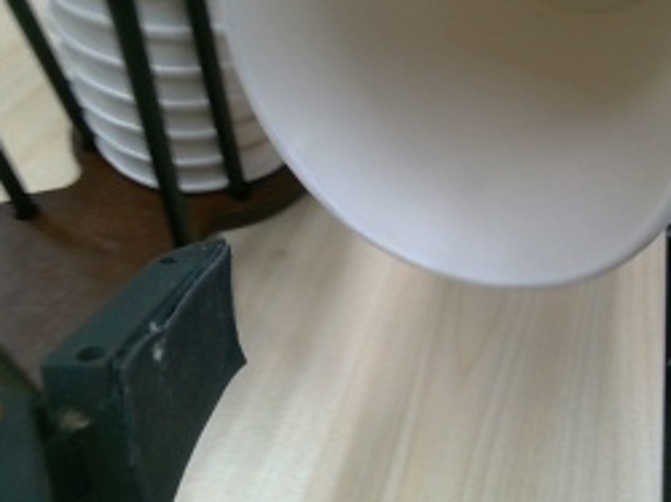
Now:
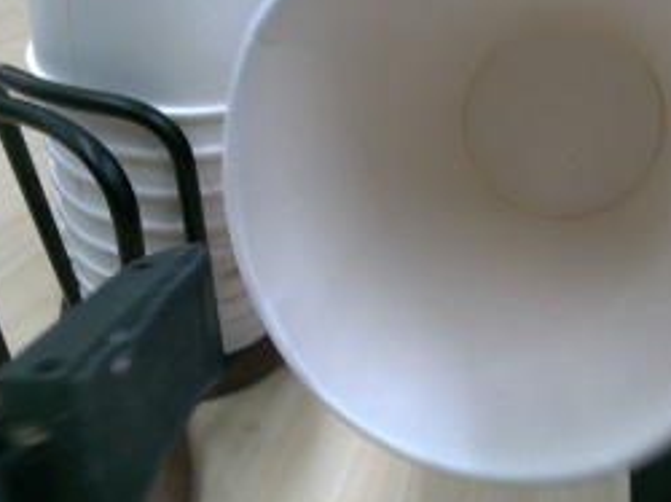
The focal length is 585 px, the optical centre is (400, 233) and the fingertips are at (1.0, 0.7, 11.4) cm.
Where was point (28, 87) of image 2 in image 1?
out of view
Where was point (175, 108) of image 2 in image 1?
out of view
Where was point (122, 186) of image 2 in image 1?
out of view
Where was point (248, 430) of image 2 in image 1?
[275, 258]
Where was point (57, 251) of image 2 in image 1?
[54, 73]
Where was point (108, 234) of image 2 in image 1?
[109, 44]
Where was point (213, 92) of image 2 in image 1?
out of view
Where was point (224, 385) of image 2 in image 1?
[248, 215]
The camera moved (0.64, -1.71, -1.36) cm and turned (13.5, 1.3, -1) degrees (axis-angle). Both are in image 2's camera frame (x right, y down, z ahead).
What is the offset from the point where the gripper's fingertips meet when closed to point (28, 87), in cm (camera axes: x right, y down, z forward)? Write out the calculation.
Match in image 1: out of view, so can't triangulate
Estimated depth: about 16.1 cm
Right of the camera: about -10.4 cm
Down from the camera: about -4.1 cm
Offset = (right, down, depth) - fingertips = (-10.4, -4.1, 16.1) - (1.0, 0.7, 11.4) = (-11.4, -4.8, 4.7) cm
If I closed now, would that point be between the fingertips? no
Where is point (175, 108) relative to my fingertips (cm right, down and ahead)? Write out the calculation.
Match in image 1: out of view, so can't triangulate
Estimated depth: about 16.6 cm
Right of the camera = (x - centre x) * depth / focal length = (175 - 400) * 16.6 / 585 = -6.4 cm
Down from the camera = (y - centre y) * depth / focal length = (108 - 233) * 16.6 / 585 = -3.5 cm
Offset = (right, down, depth) - fingertips = (-6.4, -3.5, 16.6) - (1.0, 0.7, 11.4) = (-7.4, -4.2, 5.2) cm
If I closed now, would that point be between the fingertips? no
